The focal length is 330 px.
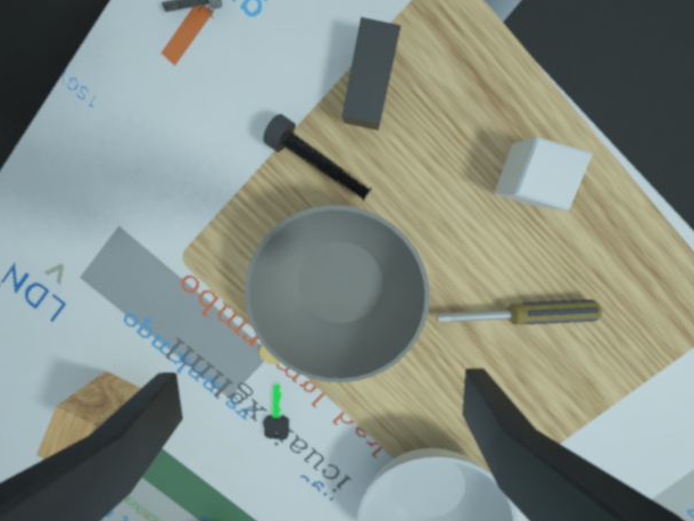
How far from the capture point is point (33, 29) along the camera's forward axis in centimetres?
44.7

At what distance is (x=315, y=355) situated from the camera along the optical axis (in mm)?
237

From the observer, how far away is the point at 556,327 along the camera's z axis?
0.820 ft

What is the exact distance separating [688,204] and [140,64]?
4.857ft

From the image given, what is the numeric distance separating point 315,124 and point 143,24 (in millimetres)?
131

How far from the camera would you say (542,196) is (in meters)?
0.197

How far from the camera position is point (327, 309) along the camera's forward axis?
252 mm

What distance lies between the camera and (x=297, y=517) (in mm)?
299

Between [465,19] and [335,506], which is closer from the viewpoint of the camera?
[465,19]

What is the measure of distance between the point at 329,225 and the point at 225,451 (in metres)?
0.219

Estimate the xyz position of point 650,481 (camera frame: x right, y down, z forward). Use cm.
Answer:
(25.1, 18.3, 27.5)

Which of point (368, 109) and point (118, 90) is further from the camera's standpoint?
point (118, 90)

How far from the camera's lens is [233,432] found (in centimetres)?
28.4

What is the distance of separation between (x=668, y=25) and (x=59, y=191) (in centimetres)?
148.3

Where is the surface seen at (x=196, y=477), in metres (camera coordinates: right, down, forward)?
(-0.133, 0.191, 0.295)

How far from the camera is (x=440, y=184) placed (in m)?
0.232
